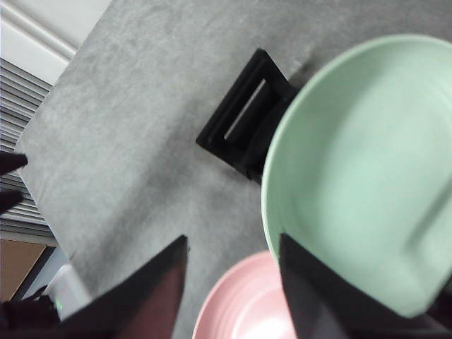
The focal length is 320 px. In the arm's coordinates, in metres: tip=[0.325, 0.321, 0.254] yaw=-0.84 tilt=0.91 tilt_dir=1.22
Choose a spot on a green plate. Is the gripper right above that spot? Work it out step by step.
Green plate: pixel (357, 180)
Where the gripper would land: (352, 281)
Gap right in the picture ~ 0.028 m
Gap up in the picture ~ 0.069 m
Picture right, in the arm's axes = (cos(yaw), sin(yaw)) = (cos(-0.84), sin(-0.84)) = (0.667, -0.745)
Picture up, in the arm's axes = (-sin(yaw), cos(yaw)) = (0.745, 0.667)
Move = gap right * picture right + gap up * picture up = 0.028 * (0.667, -0.745) + 0.069 * (0.745, 0.667) = (0.070, 0.025) m
Goal = tip + move = (0.325, 0.321) + (0.070, 0.025) = (0.395, 0.346) m
Length of the move = sqrt(0.070**2 + 0.025**2) = 0.074 m
Lined up (within 0.02 m)? 0.074 >= 0.02, so no
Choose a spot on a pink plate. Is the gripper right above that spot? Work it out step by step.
Pink plate: pixel (245, 305)
Where the gripper would land: (352, 281)
Gap right in the picture ~ -0.104 m
Gap up in the picture ~ -0.021 m
Picture right, in the arm's axes = (cos(yaw), sin(yaw)) = (cos(-0.84), sin(-0.84)) = (0.667, -0.745)
Picture up, in the arm's axes = (-sin(yaw), cos(yaw)) = (0.745, 0.667)
Move = gap right * picture right + gap up * picture up = -0.104 * (0.667, -0.745) + (-0.021) * (0.745, 0.667) = (-0.085, 0.063) m
Goal = tip + move = (0.325, 0.321) + (-0.085, 0.063) = (0.240, 0.384) m
Length of the move = sqrt((-0.085)**2 + 0.063**2) = 0.106 m
Lined up (within 0.02 m)? 0.106 >= 0.02, so no
